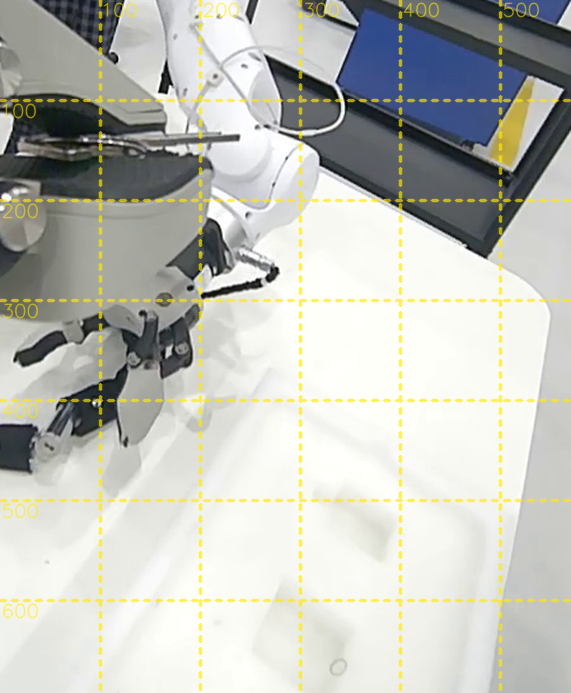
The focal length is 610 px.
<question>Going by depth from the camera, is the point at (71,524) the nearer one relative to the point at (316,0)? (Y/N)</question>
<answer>Y.</answer>
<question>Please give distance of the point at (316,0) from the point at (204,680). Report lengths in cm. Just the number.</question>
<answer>322.9</answer>
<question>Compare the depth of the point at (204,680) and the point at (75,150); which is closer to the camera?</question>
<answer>point at (75,150)</answer>
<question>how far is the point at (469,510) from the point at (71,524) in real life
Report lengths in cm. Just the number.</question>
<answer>28.8</answer>
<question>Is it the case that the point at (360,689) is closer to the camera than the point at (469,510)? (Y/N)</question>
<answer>Y.</answer>
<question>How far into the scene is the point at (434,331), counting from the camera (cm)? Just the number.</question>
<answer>68.8</answer>
